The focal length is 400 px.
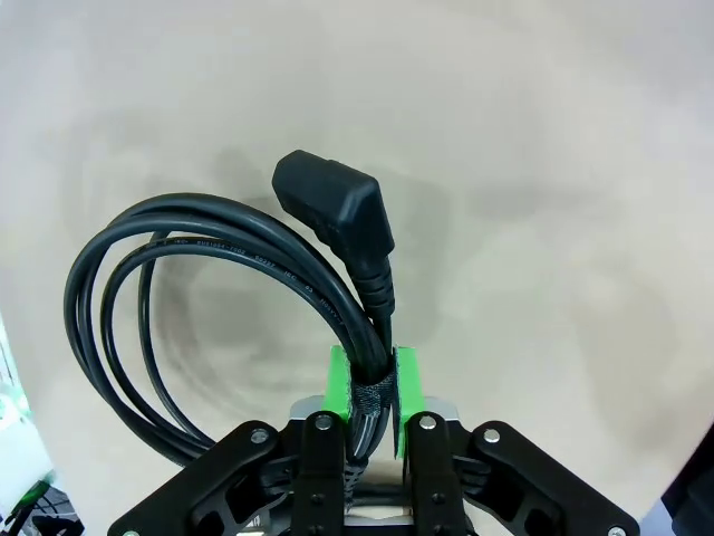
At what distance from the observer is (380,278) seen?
0.408ft

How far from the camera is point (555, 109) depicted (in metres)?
0.168

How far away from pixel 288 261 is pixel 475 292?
0.371ft

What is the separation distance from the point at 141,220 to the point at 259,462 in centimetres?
8.5

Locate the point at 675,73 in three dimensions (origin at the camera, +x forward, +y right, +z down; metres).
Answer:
(0.153, 0.176, -0.114)

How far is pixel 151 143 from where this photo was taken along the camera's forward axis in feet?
0.590

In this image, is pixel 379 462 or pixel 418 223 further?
pixel 379 462

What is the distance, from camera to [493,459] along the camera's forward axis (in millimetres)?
91

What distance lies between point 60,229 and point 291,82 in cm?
16.4

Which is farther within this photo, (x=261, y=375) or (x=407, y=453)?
(x=261, y=375)

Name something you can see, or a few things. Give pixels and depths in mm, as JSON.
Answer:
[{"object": "coil", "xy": [202, 314], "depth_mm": 212}]

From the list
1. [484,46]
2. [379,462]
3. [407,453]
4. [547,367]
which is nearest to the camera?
[407,453]

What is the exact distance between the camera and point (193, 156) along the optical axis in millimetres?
182

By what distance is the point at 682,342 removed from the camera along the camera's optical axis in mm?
210

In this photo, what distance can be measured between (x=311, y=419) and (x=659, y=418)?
282 millimetres

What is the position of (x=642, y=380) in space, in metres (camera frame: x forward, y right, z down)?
(0.221, 0.192, 0.069)

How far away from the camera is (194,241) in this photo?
126 millimetres

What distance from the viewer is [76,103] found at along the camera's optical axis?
0.560 feet
